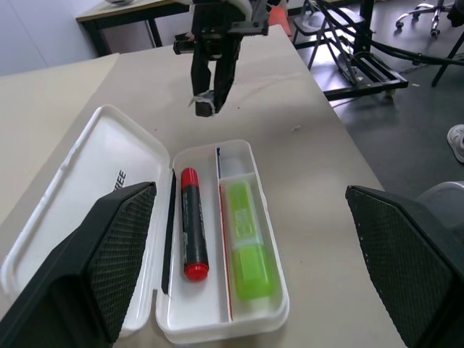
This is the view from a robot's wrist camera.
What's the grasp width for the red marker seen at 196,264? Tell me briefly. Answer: Looks like 1.7cm.
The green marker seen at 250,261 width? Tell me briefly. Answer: Best guess: 2.4cm.
